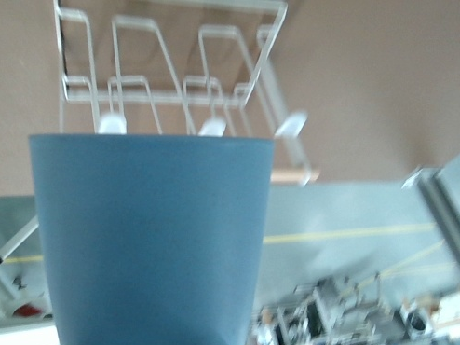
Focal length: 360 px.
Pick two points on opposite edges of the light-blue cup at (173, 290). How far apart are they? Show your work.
Actual span ≈ 6.3 cm
Edges: (49, 290), (253, 290)
Span in the image = 253 - 49 = 204 px
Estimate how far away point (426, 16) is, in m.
0.414
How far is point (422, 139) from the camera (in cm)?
64.9
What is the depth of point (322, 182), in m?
0.728
